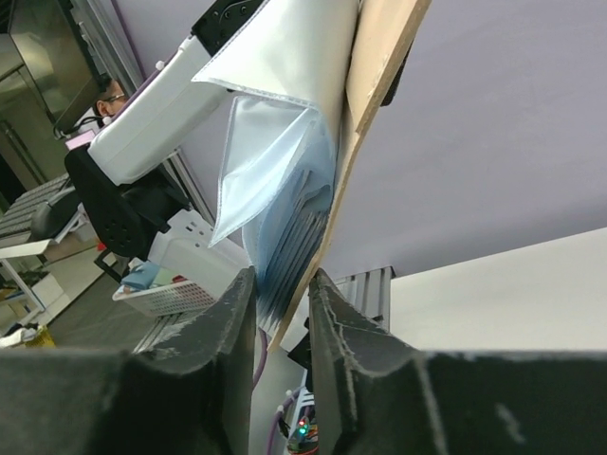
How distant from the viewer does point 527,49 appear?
1.901 ft

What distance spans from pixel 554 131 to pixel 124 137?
59.5cm

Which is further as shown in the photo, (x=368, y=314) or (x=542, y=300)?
(x=368, y=314)

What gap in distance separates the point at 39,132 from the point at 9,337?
2454mm

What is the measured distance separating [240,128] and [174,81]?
9.15 inches

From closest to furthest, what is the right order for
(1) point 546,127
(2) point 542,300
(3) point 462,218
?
1. (2) point 542,300
2. (1) point 546,127
3. (3) point 462,218

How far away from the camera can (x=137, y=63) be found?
699mm

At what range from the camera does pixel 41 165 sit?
442.9cm

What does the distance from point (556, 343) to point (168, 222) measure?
0.465 m

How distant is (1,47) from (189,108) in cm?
489.7

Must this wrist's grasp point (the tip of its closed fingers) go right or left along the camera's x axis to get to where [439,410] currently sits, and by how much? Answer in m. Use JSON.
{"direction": "right", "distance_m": 0.018}

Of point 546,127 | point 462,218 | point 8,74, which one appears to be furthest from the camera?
point 8,74

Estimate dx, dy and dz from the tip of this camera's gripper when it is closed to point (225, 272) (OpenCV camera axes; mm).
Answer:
(-78, 32, 293)

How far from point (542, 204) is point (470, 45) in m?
0.277

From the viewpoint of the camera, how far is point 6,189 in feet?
14.292

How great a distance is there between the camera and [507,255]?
0.666 m

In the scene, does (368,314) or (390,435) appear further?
(368,314)

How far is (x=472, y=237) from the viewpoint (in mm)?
723

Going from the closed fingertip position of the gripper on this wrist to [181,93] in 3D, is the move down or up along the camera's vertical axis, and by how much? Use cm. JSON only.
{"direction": "up", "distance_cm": 13.3}

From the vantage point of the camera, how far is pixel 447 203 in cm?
70.6

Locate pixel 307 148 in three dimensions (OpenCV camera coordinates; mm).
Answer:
(1, -25, 128)

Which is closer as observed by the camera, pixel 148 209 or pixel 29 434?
pixel 29 434

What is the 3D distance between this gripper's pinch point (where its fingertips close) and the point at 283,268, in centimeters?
1.0

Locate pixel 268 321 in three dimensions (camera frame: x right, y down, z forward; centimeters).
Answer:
(-1.2, 3.4, 14.5)

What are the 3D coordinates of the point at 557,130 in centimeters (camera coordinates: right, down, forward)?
(37.5, -14.4, 61.9)

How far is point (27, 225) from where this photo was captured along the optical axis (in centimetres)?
61.7

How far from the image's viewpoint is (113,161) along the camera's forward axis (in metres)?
0.400
